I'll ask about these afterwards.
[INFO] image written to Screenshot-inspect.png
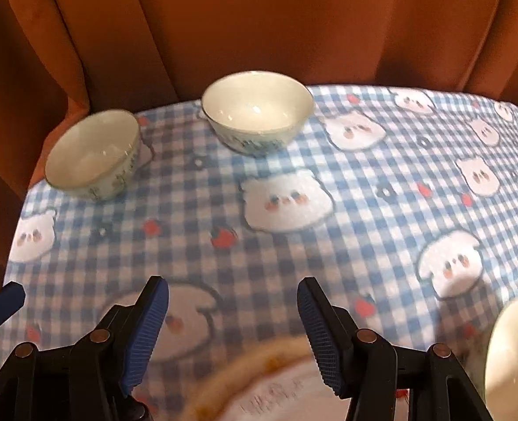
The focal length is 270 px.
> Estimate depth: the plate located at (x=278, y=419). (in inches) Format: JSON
{"estimate_in": 6.1}
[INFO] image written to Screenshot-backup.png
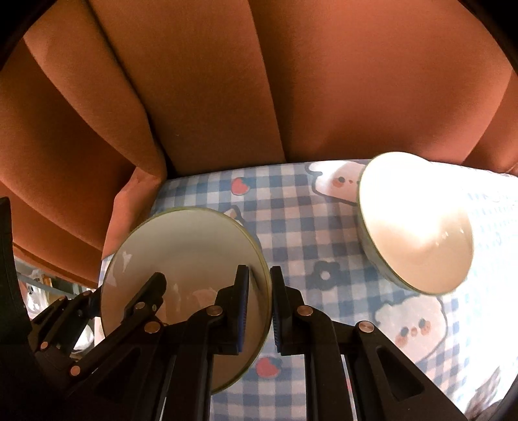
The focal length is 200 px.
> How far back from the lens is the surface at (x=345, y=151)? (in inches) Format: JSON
{"estimate_in": 8.6}
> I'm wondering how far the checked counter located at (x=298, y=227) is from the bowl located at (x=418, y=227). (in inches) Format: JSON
{"estimate_in": 5.0}
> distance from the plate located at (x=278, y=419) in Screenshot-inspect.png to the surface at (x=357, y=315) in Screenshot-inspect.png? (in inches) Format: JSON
{"estimate_in": 4.7}
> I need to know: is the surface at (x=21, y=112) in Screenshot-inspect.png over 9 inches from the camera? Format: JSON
{"estimate": true}
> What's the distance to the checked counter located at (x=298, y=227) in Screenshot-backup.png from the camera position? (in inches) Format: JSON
{"estimate_in": 7.8}
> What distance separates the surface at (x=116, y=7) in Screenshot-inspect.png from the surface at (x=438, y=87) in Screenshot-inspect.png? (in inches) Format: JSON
{"estimate_in": 22.9}
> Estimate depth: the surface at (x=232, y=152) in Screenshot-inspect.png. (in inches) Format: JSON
{"estimate_in": 13.2}
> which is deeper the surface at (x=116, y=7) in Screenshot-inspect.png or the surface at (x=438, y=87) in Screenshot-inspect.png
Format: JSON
{"estimate": "surface at (x=438, y=87) in Screenshot-inspect.png"}
